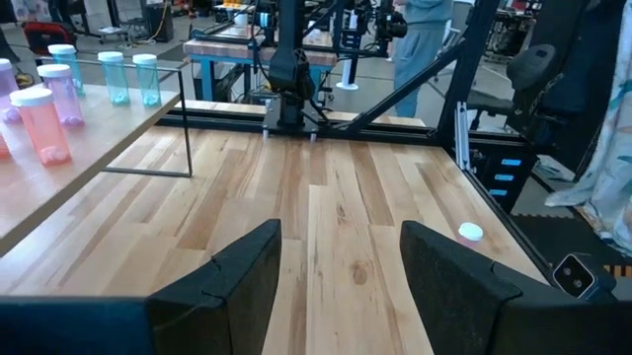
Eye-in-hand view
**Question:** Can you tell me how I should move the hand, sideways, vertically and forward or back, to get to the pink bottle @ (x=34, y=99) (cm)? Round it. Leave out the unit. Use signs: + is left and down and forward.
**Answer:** +24, -3, +17

